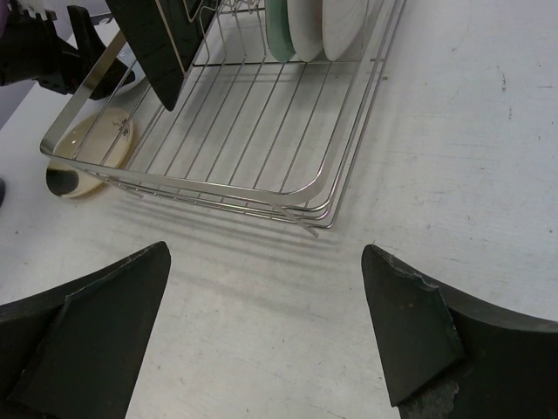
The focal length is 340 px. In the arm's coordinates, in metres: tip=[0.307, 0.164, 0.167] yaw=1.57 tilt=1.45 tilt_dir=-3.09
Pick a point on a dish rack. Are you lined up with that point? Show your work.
Dish rack: pixel (260, 137)
Going straight down, the gripper lands at: (339, 329)
Gap right in the image ≈ -0.072 m
Gap up in the image ≈ 0.218 m
Image right, in the arm's axes = (cos(yaw), sin(yaw)) = (cos(1.57), sin(1.57)) = (0.001, 1.000)
Image up, in the arm's axes = (-sin(yaw), cos(yaw)) = (-1.000, 0.001)
Move = gap right × image right + gap up × image up = -0.072 × (0.001, 1.000) + 0.218 × (-1.000, 0.001) = (-0.218, -0.072) m
Target = tip + move = (0.307, 0.164) + (-0.218, -0.072) = (0.089, 0.092) m
Distance to move = √((-0.218)² + (-0.072)²) = 0.230 m
Lined up (within 0.02 m)? 0.230 ≥ 0.02, so no
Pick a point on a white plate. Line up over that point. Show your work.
White plate: pixel (305, 19)
Going straight down, the gripper lands at: (339, 329)
Gap right in the image ≈ 0.014 m (as if seen from straight overhead; perspective puts the point's pixel left of the landing spot)
Gap up in the image ≈ 0.247 m
Image right, in the arm's axes = (cos(yaw), sin(yaw)) = (cos(1.57), sin(1.57)) = (0.001, 1.000)
Image up, in the arm's axes = (-sin(yaw), cos(yaw)) = (-1.000, 0.001)
Move = gap right × image right + gap up × image up = 0.014 × (0.001, 1.000) + 0.247 × (-1.000, 0.001) = (-0.247, 0.014) m
Target = tip + move = (0.307, 0.164) + (-0.247, 0.014) = (0.060, 0.178) m
Distance to move = √((-0.247)² + 0.014²) = 0.247 m
Lined up before the move (within 0.02 m)? 0.247 ≥ 0.02, so no
